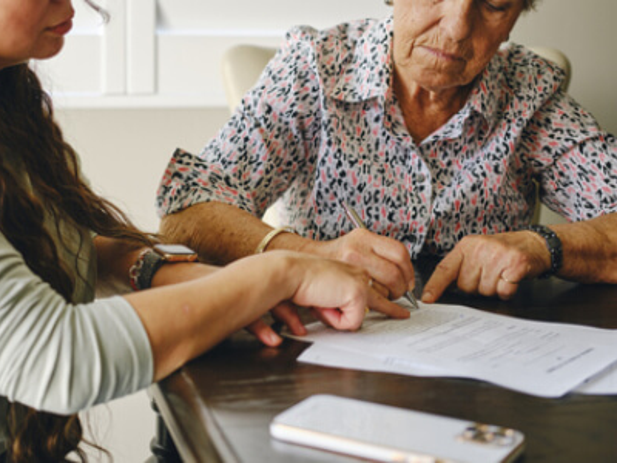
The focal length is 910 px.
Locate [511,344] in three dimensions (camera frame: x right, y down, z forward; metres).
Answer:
(0.19, 0.11, 0.91)

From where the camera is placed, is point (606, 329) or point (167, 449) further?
point (167, 449)

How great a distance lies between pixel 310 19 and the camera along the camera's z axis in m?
2.21

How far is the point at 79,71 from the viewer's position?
79.6 inches

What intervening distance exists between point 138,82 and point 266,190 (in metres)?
0.65

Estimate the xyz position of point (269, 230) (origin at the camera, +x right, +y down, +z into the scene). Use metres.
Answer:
(-0.05, 0.00, 1.24)

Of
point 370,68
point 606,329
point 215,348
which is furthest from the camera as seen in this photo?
point 370,68

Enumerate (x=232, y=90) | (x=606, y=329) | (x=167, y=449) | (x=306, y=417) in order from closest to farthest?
(x=306, y=417) < (x=606, y=329) < (x=167, y=449) < (x=232, y=90)

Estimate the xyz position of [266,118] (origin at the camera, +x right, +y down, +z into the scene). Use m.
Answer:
(-0.07, -0.19, 1.52)

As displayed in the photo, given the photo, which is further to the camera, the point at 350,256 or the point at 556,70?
the point at 556,70

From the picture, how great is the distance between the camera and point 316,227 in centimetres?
161

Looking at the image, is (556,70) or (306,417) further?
(556,70)

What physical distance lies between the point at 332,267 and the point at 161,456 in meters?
0.45

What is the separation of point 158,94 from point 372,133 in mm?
718

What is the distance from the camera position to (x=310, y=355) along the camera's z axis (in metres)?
0.84

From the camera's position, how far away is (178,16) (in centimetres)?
208

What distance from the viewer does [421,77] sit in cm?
150

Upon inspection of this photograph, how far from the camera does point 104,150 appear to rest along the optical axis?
2.10 m

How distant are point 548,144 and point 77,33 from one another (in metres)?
1.05

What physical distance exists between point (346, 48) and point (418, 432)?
3.52 feet

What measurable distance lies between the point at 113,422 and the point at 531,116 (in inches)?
45.4

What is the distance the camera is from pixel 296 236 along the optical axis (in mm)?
1263

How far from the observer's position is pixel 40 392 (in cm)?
70
